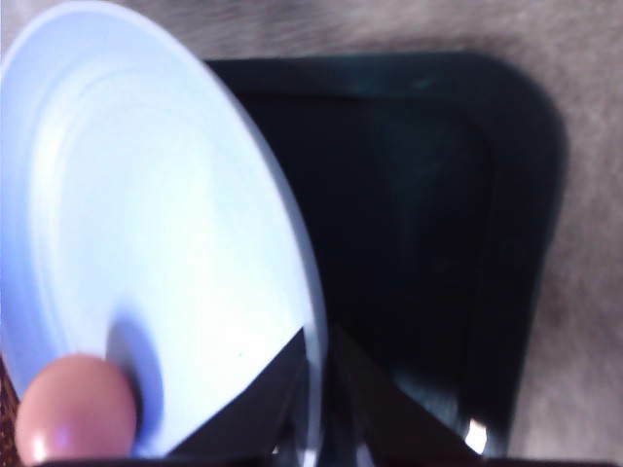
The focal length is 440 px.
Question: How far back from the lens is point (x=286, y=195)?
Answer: approximately 9.9 centimeters

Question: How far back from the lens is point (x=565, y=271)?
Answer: approximately 9.5 centimeters

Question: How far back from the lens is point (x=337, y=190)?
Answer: approximately 12.1 centimeters

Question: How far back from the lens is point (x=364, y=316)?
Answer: approximately 12.2 centimeters

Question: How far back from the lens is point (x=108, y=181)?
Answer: approximately 17.4 centimeters

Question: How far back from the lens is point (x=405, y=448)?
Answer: approximately 6.7 centimeters

